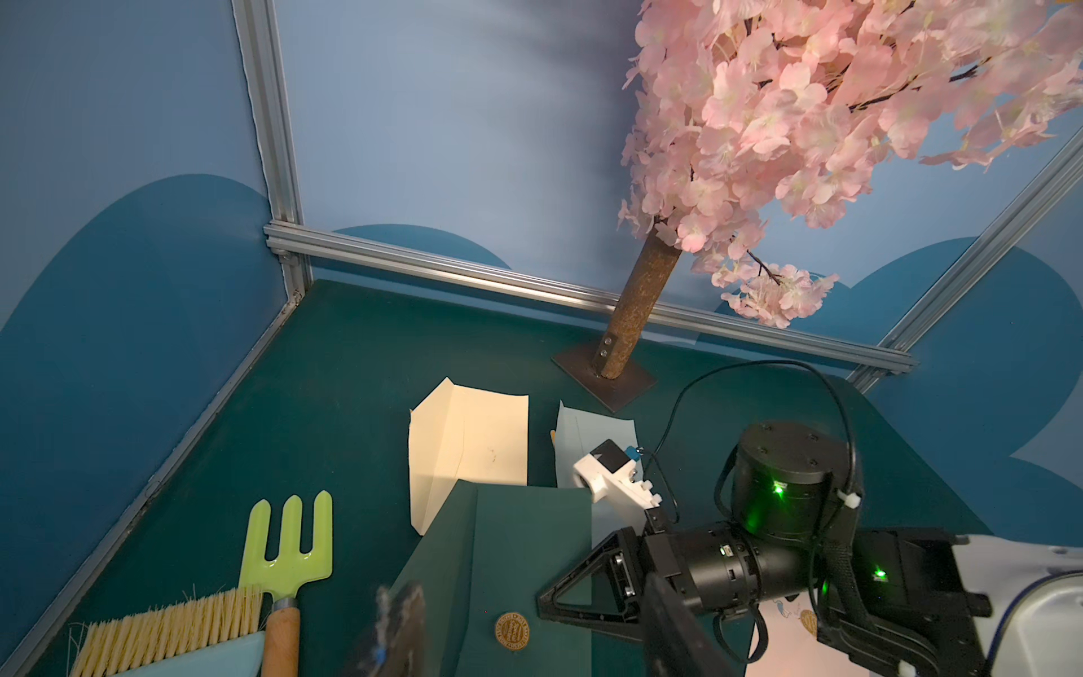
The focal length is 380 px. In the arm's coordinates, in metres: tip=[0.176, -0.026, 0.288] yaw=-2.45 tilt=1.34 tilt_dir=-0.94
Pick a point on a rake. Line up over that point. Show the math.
Rake: pixel (287, 552)
Going straight down, the gripper lands: below the image
Offset right in the image ≈ -0.161 m
Offset up in the image ≈ 0.123 m
Image right, in the arm's axes = (cos(yaw), sin(yaw)) = (cos(-2.45), sin(-2.45)) = (-0.770, -0.638)
Image up, in the arm's axes = (-sin(yaw), cos(yaw)) = (0.638, -0.770)
Move = offset right * image right + offset up * image up = -0.161 * (-0.770, -0.638) + 0.123 * (0.638, -0.770) = (0.202, 0.008) m
Goal = tip + move = (0.176, -0.026) + (0.202, 0.008) = (0.378, -0.018) m
Distance to move = sqrt(0.202^2 + 0.008^2) = 0.202 m
Lined up already (within 0.02 m)? 0.202 >= 0.02, so no
